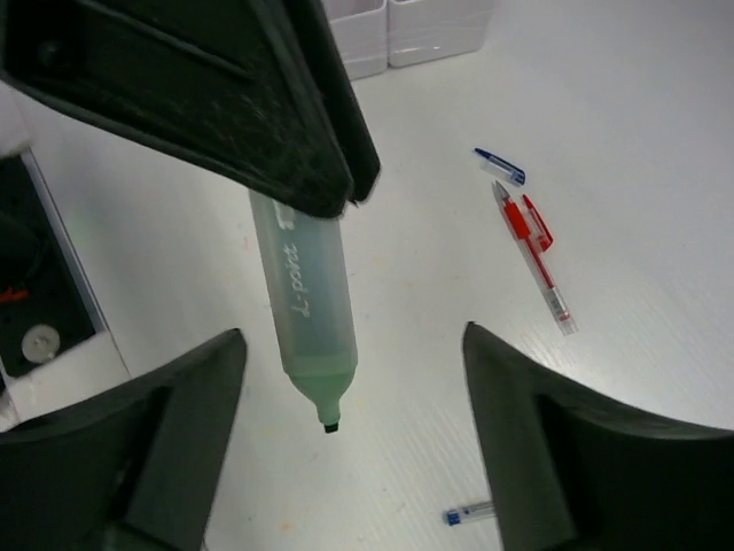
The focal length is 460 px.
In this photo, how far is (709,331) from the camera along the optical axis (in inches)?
13.07

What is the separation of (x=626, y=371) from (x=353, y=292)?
0.690 ft

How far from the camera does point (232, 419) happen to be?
0.14 meters

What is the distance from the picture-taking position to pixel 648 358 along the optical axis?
329 millimetres

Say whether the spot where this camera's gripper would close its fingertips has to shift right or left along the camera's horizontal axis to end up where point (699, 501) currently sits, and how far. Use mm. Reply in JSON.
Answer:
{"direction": "right", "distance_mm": 41}

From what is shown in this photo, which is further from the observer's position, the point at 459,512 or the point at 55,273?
the point at 55,273

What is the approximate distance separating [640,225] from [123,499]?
0.39m

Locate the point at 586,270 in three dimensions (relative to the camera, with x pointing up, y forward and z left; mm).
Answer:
(7, 351, -169)

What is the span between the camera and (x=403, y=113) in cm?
40.2

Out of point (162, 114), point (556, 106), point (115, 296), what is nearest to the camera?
point (162, 114)

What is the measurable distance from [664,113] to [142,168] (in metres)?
0.46

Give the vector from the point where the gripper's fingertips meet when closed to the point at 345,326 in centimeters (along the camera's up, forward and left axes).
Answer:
(0.5, -1.7, 0.2)

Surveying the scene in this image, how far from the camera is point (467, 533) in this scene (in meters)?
0.30

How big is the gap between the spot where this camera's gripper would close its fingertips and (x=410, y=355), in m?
0.20

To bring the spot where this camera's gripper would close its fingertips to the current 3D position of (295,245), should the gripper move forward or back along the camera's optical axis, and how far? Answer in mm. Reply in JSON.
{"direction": "back", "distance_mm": 31}

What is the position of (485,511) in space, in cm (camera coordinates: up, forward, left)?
(-15.8, 30.5, -7.9)

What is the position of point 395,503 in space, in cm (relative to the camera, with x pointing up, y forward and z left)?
(-15.5, 31.2, -1.8)

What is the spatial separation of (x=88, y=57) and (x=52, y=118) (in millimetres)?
410

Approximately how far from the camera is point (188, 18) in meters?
0.10

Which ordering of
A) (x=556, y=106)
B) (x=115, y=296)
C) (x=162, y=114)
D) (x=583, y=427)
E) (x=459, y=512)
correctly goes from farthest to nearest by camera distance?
1. (x=556, y=106)
2. (x=115, y=296)
3. (x=459, y=512)
4. (x=162, y=114)
5. (x=583, y=427)

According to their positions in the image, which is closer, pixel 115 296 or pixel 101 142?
pixel 115 296

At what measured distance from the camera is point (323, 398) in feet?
0.46

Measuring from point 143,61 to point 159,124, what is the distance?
0.01m

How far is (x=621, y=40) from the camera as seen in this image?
1.348 feet

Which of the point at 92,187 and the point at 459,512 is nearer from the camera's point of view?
the point at 459,512

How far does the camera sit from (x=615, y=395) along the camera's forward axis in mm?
323

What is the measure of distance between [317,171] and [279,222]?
0.02 meters
